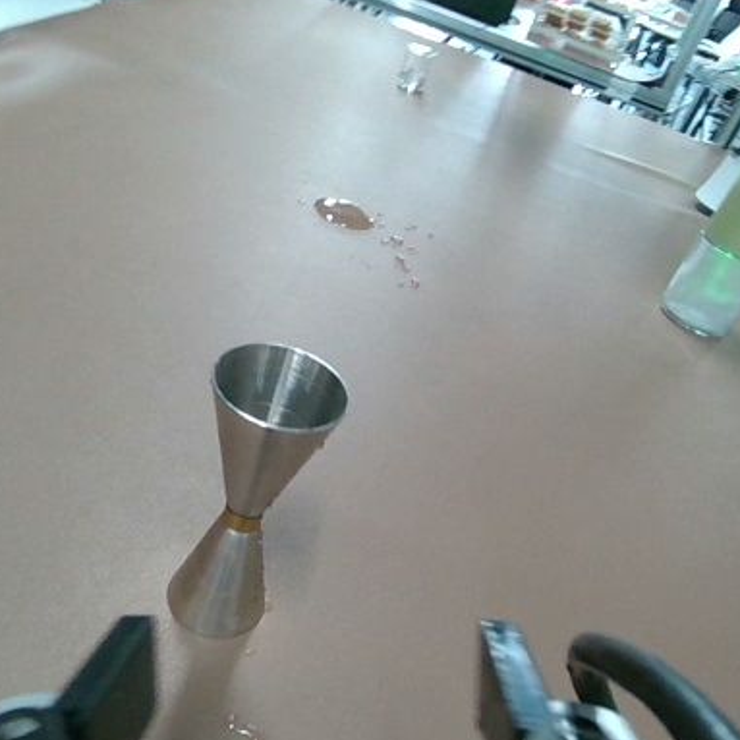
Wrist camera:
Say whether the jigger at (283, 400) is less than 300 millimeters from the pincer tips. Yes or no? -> yes
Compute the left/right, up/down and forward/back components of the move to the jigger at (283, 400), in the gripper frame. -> 19 millimeters left, then 49 millimeters up, then 111 millimeters forward
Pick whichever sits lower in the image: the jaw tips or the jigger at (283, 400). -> the jaw tips
